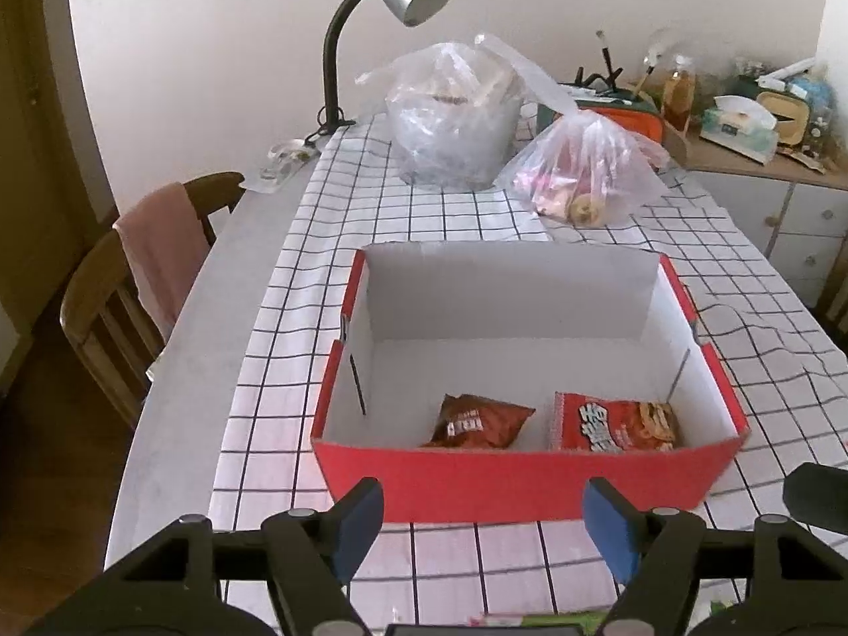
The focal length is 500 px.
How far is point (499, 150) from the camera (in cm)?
68.7
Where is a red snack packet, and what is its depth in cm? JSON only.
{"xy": [615, 424], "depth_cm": 38.7}
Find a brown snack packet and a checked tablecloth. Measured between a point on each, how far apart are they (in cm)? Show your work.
Brown snack packet: pixel (477, 421), depth ~ 35.7 cm
Checked tablecloth: pixel (457, 218), depth ~ 66.1 cm
Gap across the image ~ 24.6 cm
Depth gap = 66.1 - 35.7 = 30.4 cm
Distance = sqrt(gap across the image**2 + depth gap**2) = sqrt(24.6**2 + 30.4**2) = 39.1 cm
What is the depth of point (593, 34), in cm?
89.1
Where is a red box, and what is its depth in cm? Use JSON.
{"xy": [529, 483], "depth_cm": 30.3}
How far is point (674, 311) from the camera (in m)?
0.400
